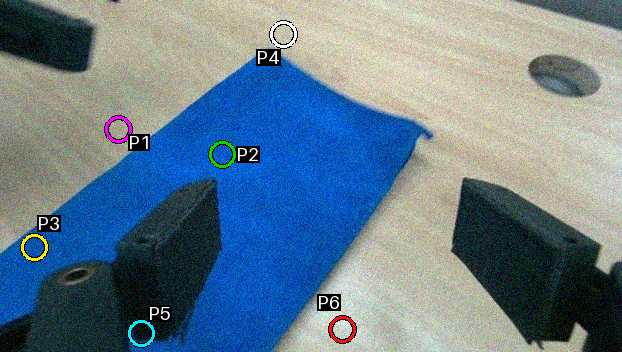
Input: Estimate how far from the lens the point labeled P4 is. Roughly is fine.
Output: About 0.29 m.
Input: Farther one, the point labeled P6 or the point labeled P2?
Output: The point labeled P2.
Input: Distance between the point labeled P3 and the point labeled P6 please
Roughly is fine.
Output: About 0.17 m.
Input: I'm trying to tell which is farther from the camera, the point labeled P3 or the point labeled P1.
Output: The point labeled P1.
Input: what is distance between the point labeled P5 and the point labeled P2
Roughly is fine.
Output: About 0.15 m.
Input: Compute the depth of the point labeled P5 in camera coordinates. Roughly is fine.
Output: About 0.07 m.
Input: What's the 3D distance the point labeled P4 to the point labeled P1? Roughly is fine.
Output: About 0.16 m.
